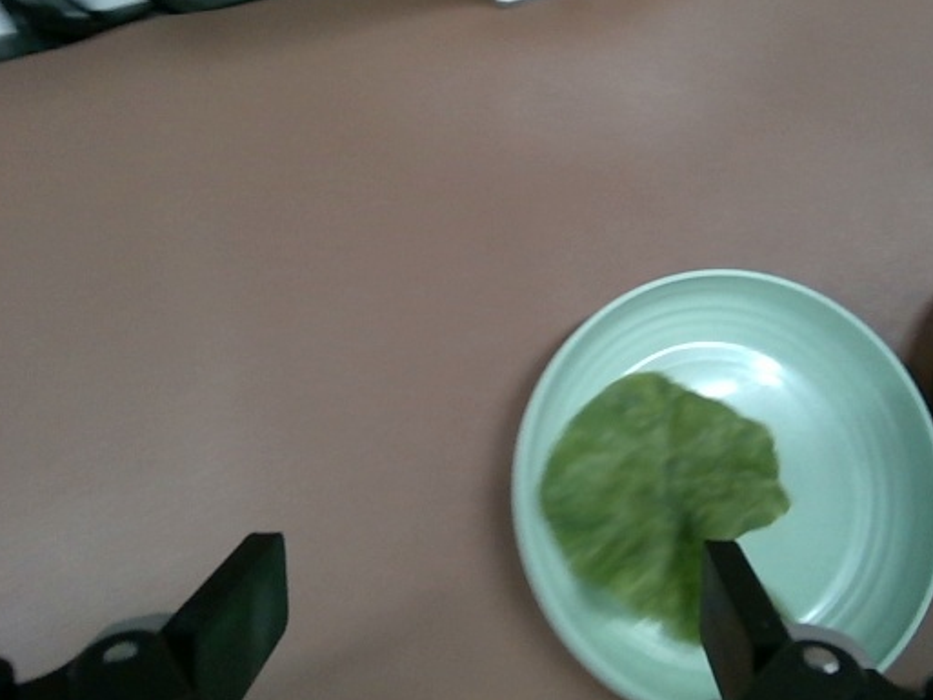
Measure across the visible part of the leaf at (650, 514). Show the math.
Real size ≈ 10.7 cm
Endpoints: (602, 603), (714, 399)
Size in pixels = √((714 − 602)² + (603 − 399)²) = 233 px
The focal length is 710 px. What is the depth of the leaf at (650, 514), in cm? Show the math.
Depth = focal length × real size ÷ size in pixels = 710 × 10.7 ÷ 233 = 32.6 cm
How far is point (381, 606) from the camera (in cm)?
31.0
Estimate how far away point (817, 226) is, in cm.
37.3
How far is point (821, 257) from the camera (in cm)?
36.9
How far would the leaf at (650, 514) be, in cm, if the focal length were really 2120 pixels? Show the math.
Depth = focal length × real size ÷ size in pixels = 2120 × 10.7 ÷ 233 = 97.4 cm
